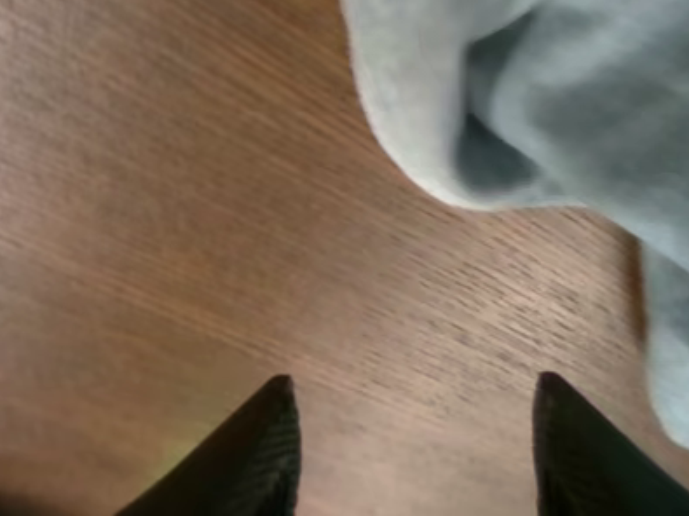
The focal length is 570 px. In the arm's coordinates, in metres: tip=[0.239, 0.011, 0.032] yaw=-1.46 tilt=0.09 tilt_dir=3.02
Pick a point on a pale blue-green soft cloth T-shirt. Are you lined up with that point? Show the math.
Pale blue-green soft cloth T-shirt: at (675, 56)
Spot straight below the gripper: (420, 243)
Gap right in the image ~ 0.045 m
Gap up in the image ~ 0.049 m
Image right, in the arm's axes = (cos(yaw), sin(yaw)) = (cos(-1.46), sin(-1.46)) = (0.111, -0.994)
Image up, in the arm's axes = (-sin(yaw), cos(yaw)) = (0.994, 0.111)
Move = gap right * image right + gap up * image up = 0.045 * (0.111, -0.994) + 0.049 * (0.994, 0.111) = (0.054, -0.039) m
Goal = tip + move = (0.239, 0.011) + (0.054, -0.039) = (0.293, -0.028) m
Length of the move = sqrt(0.054**2 + (-0.039)**2) = 0.067 m
Lined up (within 0.02 m)? 0.067 >= 0.02, so no
